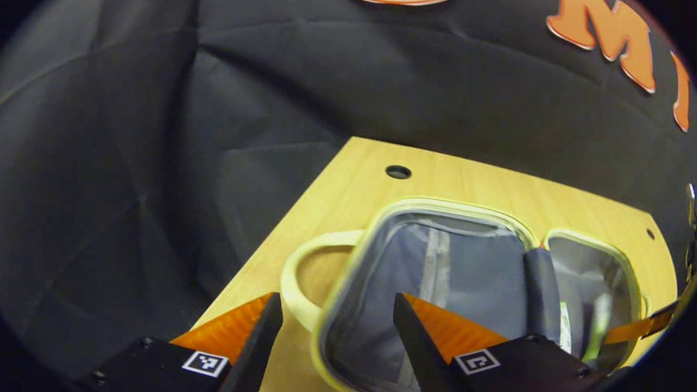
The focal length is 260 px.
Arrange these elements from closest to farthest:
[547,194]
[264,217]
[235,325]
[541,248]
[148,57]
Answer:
[235,325]
[541,248]
[148,57]
[547,194]
[264,217]

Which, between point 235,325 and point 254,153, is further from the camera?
point 254,153

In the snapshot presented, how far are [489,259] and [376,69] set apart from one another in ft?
1.557

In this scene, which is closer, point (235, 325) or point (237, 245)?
point (235, 325)

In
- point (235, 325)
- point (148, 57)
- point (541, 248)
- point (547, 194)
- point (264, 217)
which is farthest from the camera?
point (264, 217)

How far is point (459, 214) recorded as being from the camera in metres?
0.333

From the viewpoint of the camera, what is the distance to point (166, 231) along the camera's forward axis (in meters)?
0.541

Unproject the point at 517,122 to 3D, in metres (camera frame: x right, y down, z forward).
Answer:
(0.389, -0.185, 0.454)

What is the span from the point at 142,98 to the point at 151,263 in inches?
18.97

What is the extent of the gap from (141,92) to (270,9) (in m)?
0.362

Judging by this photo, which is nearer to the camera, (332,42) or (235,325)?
(235,325)

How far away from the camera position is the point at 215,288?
2.466 feet

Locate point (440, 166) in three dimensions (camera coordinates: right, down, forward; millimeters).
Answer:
(218, -79, 562)

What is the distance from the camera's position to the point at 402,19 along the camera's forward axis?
1.244 feet

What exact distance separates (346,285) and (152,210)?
562 mm

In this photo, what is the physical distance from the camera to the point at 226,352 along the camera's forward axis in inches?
2.88

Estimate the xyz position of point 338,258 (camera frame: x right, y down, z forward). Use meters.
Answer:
(-0.013, 0.093, 0.319)

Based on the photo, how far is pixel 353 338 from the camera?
203 millimetres

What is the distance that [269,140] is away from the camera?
60.4cm

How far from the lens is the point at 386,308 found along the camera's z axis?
0.236 meters

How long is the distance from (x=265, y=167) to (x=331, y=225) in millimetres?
343

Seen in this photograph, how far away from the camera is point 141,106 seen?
37.9 cm

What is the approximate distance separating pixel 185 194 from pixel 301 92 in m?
0.437
